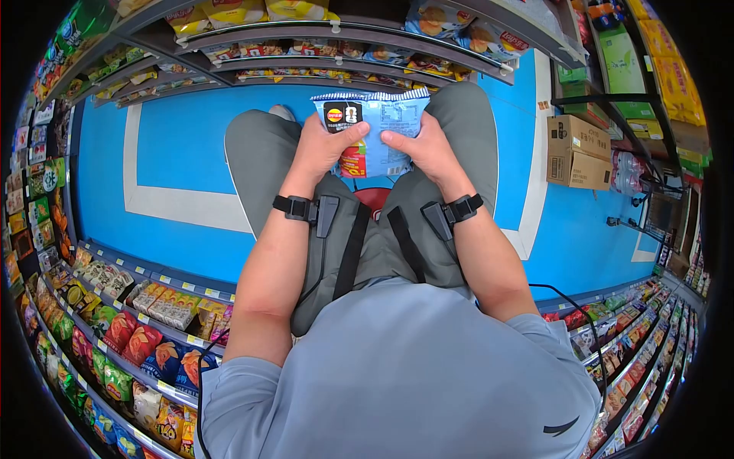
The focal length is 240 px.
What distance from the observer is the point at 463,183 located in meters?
0.34

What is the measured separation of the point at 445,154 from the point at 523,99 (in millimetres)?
1093

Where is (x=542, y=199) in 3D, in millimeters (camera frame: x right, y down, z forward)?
(1064, -120, 1077)

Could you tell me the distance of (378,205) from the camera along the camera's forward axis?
1.942 feet

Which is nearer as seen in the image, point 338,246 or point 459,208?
point 459,208

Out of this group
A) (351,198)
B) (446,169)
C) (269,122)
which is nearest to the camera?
(446,169)

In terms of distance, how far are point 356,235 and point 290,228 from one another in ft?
0.53

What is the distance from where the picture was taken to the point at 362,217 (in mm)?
502

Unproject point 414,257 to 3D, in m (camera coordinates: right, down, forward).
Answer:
(0.100, 0.070, 0.428)

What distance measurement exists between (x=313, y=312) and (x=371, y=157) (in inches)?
11.40

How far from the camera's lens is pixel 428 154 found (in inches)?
13.05

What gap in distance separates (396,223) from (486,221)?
0.19m

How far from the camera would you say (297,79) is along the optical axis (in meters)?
0.76

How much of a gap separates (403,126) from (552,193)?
1.29m

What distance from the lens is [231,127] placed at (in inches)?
14.33

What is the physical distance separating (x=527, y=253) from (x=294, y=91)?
151.4 cm

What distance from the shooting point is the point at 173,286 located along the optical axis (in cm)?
88.5

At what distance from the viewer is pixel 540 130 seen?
0.97m

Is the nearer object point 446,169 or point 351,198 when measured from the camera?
point 446,169

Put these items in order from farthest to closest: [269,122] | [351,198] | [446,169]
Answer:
1. [351,198]
2. [269,122]
3. [446,169]

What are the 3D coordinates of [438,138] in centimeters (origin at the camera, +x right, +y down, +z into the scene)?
(11.7, -12.5, 32.8)

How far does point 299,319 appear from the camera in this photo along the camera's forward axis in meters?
0.40

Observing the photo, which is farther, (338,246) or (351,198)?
(351,198)
